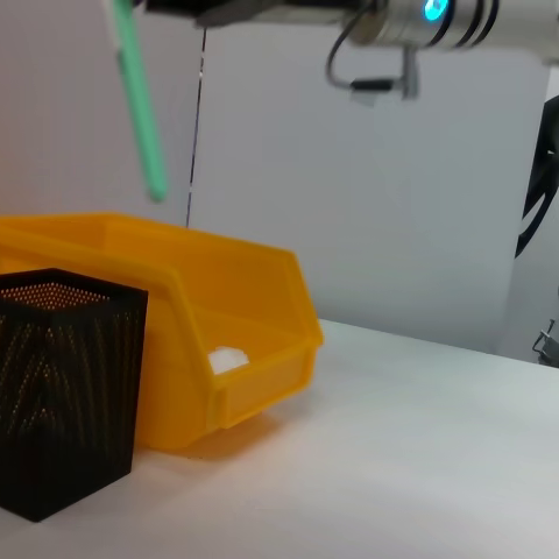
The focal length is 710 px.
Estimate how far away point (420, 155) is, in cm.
81.3
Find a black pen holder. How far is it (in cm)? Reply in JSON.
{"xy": [47, 401], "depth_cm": 34.5}
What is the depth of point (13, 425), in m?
0.353
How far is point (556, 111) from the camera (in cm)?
188.0
